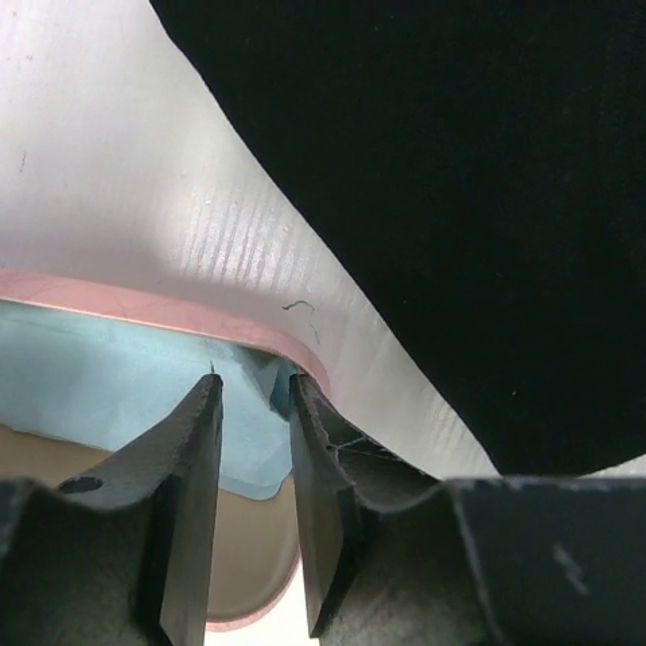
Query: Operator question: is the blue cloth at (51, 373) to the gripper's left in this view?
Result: Yep
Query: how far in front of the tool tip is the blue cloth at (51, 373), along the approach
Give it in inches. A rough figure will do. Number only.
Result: 1
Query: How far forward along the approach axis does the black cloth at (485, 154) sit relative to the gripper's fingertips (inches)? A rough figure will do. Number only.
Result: 2
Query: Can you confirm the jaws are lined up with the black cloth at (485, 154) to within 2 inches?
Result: Nope
